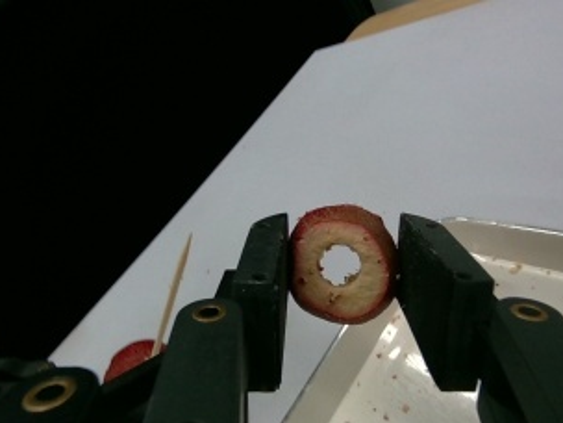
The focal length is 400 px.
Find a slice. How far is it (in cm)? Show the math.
Location: (343, 225)
Edges: (344, 205), (344, 321)
Size in pixels = 321 - 205 = 116 px
Actual size ~ 2.4 cm
Distance from the camera = focal length * actual size / size in pixels = 400 * 2.4 / 116 = 8.3 cm
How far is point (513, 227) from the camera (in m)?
0.165
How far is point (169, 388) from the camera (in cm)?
5.2
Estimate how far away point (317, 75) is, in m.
0.500
